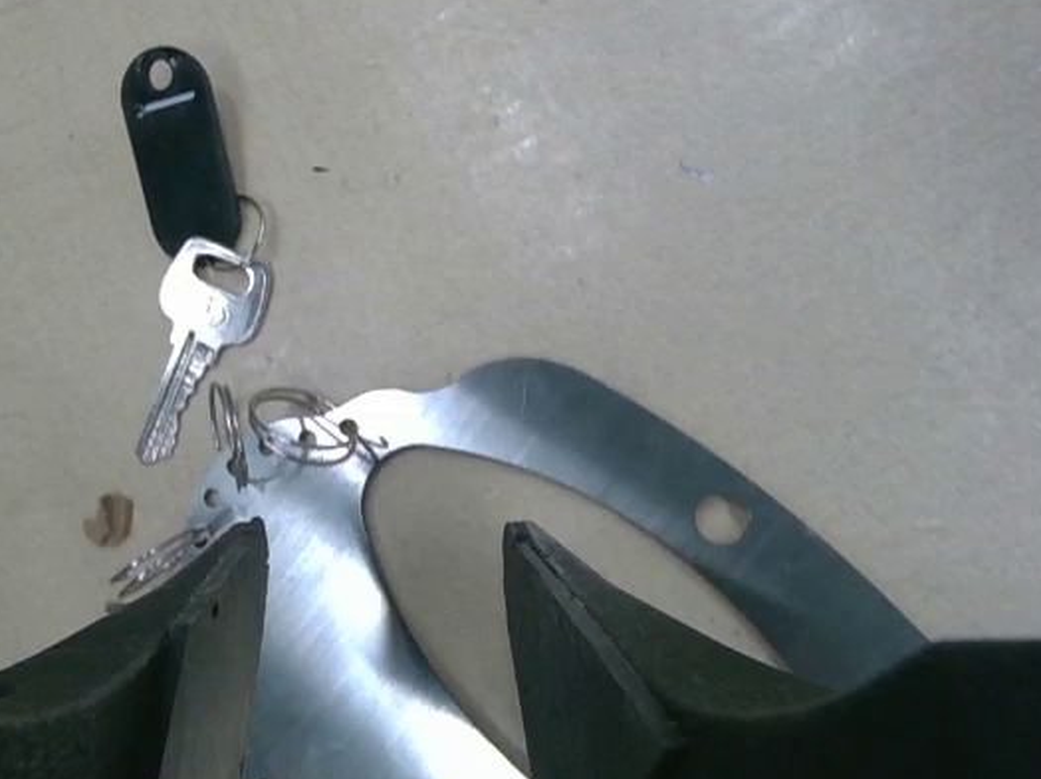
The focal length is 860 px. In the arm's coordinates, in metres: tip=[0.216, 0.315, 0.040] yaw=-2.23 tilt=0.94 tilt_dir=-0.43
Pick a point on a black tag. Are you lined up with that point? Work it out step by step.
Black tag: at (185, 173)
Where the gripper would land if lowered straight down: (429, 510)
Gap right in the picture ≈ -0.054 m
Gap up in the picture ≈ 0.073 m
Picture right, in the arm's axes = (cos(yaw), sin(yaw)) = (cos(-2.23), sin(-2.23)) = (-0.612, -0.790)
Picture up, in the arm's axes = (-sin(yaw), cos(yaw)) = (0.790, -0.612)
Move = gap right * picture right + gap up * picture up = -0.054 * (-0.612, -0.790) + 0.073 * (0.790, -0.612) = (0.091, -0.002) m
Goal = tip + move = (0.216, 0.315) + (0.091, -0.002) = (0.307, 0.313) m
Distance to move = sqrt(0.091^2 + (-0.002)^2) = 0.091 m
Lined up (within 0.02 m)? 0.091 >= 0.02, so no
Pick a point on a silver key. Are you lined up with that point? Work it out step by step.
Silver key: at (215, 318)
Where the gripper would land if lowered straight down: (429, 510)
Gap right in the picture ≈ -0.050 m
Gap up in the picture ≈ 0.041 m
Picture right, in the arm's axes = (cos(yaw), sin(yaw)) = (cos(-2.23), sin(-2.23)) = (-0.612, -0.790)
Picture up, in the arm's axes = (-sin(yaw), cos(yaw)) = (0.790, -0.612)
Move = gap right * picture right + gap up * picture up = -0.050 * (-0.612, -0.790) + 0.041 * (0.790, -0.612) = (0.063, 0.014) m
Goal = tip + move = (0.216, 0.315) + (0.063, 0.014) = (0.279, 0.329) m
Distance to move = sqrt(0.063^2 + 0.014^2) = 0.065 m
Lined up (within 0.02 m)? 0.065 >= 0.02, so no
